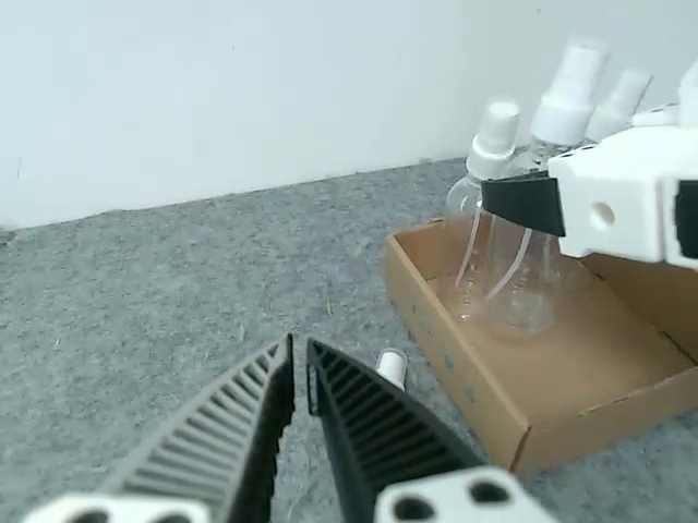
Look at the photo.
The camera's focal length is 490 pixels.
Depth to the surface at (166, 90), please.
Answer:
~387mm.
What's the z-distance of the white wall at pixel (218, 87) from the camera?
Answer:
~397mm.
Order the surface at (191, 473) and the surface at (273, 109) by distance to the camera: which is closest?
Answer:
The surface at (191, 473).
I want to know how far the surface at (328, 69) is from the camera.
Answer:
~412mm.
